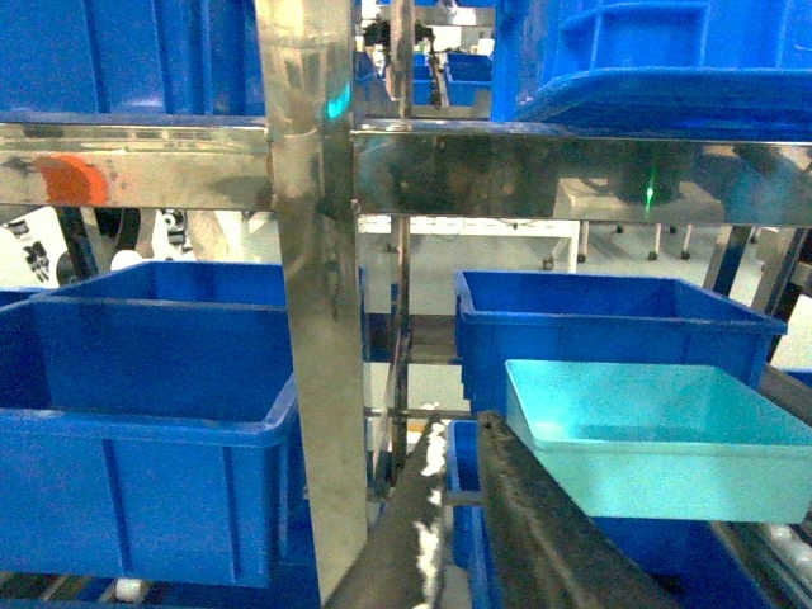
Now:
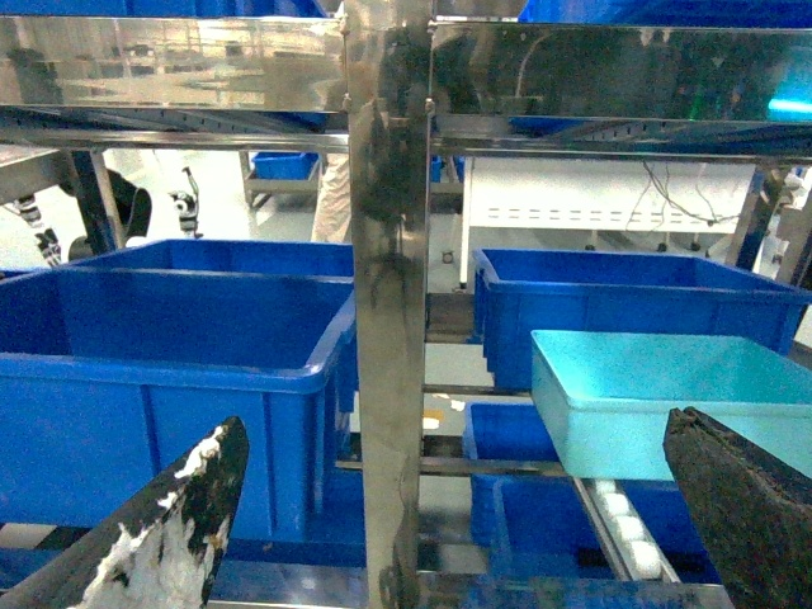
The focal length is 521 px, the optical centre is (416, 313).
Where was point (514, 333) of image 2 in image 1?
[489, 361]
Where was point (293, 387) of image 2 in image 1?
[252, 442]
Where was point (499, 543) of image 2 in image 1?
[475, 567]
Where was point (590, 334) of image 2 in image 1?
[565, 363]
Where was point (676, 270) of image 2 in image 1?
[656, 293]
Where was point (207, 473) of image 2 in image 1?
on the gripper
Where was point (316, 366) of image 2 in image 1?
[277, 418]
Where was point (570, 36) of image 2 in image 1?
[488, 144]
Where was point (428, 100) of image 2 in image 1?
[353, 201]
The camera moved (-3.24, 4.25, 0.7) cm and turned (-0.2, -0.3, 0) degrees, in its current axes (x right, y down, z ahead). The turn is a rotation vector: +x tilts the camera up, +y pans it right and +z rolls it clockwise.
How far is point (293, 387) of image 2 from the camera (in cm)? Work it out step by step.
Same point in image 1: (252, 442)
Lens distortion: small
Without the rotation = (252, 442) rotated by (0.2, 0.3, 0) degrees = (255, 440)
Disparity in y = 440 − 387 = 53 px
Pixels from centre = 440 − 313 = 127 px
Depth = (focal length × move down − pixels from centre × move ahead) / disparity = (521 × 4.25 − 127 × 0.7) / 53 = (2214.25 − 88.9) / 53 = 2125.35 / 53 = 40.1 cm
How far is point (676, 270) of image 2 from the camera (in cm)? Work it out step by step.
Same point in image 1: (656, 293)
Lens distortion: small
Without the rotation = (656, 293) rotated by (0.2, 0.3, 0) degrees = (659, 291)
Disparity in y = 291 − 270 = 21 px
Pixels from centre = 291 − 313 = -22 px
Depth = (focal length × move down − pixels from centre × move ahead) / disparity = (521 × 4.25 − (-22) × 0.7) / 21 = (2214.25 − (-15.4)) / 21 = 2229.65 / 21 = 106.2 cm
